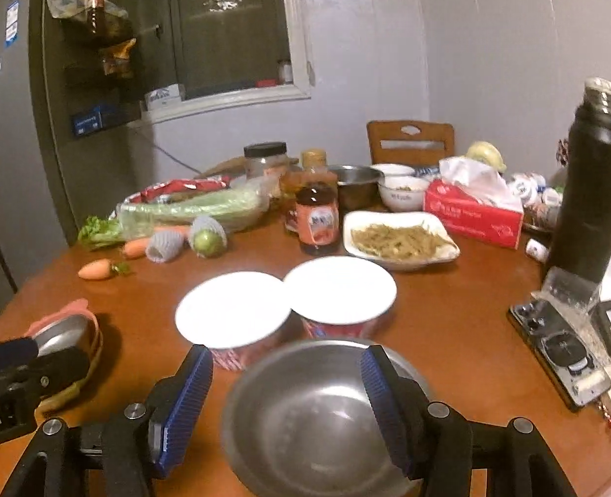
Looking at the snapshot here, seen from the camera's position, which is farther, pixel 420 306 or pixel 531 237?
pixel 531 237

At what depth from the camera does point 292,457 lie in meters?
0.183

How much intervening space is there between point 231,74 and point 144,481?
1557 millimetres

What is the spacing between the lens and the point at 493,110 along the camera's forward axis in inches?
34.39

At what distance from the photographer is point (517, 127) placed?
77.2 cm

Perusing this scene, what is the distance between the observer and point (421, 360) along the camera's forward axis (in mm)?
259

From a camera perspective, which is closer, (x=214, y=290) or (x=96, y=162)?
(x=214, y=290)

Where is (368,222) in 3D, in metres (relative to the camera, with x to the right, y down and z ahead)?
(0.104, -0.043, 0.493)

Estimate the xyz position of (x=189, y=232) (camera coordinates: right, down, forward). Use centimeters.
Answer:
(-18.2, -2.6, 45.7)

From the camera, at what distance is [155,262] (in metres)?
0.467

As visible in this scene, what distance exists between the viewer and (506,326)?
282mm

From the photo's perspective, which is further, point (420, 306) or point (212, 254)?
point (212, 254)

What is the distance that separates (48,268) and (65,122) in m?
0.648

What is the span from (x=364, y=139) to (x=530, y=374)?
4.528 feet

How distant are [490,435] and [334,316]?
0.191 m

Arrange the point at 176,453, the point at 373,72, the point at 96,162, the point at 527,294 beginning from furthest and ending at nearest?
the point at 373,72, the point at 96,162, the point at 527,294, the point at 176,453

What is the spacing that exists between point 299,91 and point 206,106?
44.3cm

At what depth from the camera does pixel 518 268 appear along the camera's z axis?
0.379 m

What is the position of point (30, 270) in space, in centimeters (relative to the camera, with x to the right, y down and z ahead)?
(-109.5, 6.1, 83.8)

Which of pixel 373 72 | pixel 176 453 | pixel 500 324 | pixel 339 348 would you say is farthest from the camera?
pixel 373 72

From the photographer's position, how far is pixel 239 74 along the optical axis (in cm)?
127.6

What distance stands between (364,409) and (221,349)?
5.02 inches

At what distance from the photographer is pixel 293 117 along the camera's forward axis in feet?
4.456
